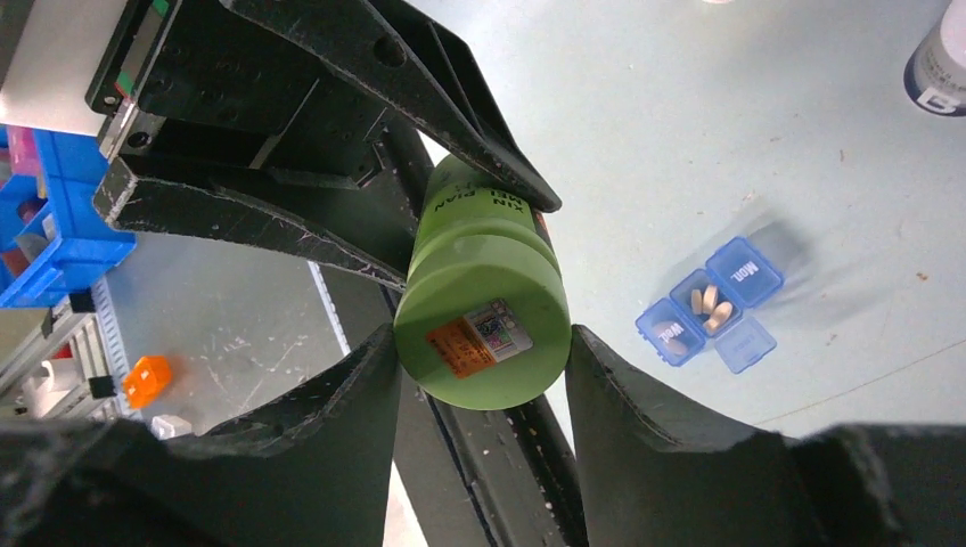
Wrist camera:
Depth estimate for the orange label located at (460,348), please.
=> 13.4 cm.
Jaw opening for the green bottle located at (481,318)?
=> 4.3 cm.
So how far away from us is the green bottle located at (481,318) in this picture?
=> 13.0 cm.
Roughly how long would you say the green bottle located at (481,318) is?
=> 6.9 cm.
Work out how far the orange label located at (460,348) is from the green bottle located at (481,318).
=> 1.1 cm.
